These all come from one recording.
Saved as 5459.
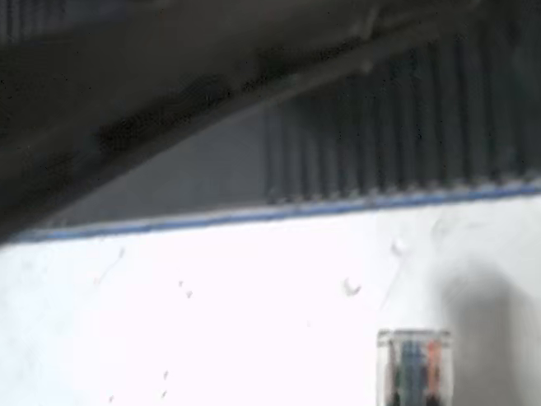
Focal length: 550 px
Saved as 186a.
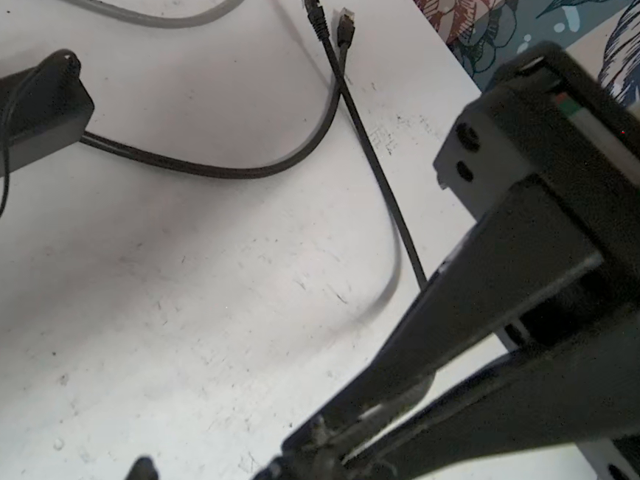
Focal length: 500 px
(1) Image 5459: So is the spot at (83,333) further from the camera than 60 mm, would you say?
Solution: yes
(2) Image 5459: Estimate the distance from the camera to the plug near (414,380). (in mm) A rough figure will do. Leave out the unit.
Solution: 81
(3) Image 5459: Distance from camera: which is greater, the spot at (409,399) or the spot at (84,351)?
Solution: spot at (84,351)
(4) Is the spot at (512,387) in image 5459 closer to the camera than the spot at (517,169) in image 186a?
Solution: yes
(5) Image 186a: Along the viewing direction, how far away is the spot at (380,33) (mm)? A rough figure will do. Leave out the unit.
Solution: 492
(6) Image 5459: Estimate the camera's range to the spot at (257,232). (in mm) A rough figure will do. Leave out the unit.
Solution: 117
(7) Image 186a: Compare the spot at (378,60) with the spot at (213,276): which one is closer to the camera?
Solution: spot at (213,276)
